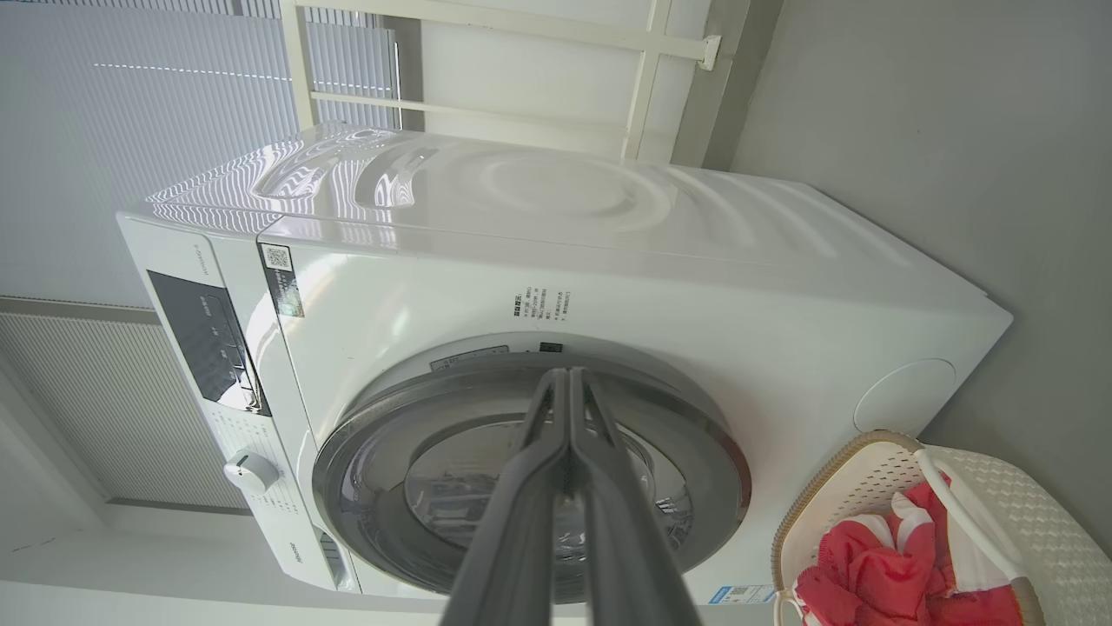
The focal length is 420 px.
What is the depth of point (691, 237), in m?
0.45
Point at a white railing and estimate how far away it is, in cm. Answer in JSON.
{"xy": [650, 42], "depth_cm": 102.6}
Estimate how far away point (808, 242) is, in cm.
47.7
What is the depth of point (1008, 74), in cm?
42.4
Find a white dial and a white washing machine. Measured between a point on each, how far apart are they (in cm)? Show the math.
White dial: at (248, 470), depth ≈ 50.1 cm
White washing machine: at (384, 268), depth ≈ 36.6 cm
Gap across the image ≈ 32.3 cm
Depth gap = 50.1 − 36.6 = 13.5 cm
Total distance = √(gap across the image² + depth gap²) = √(32.3² + 13.5²) = 35.0 cm
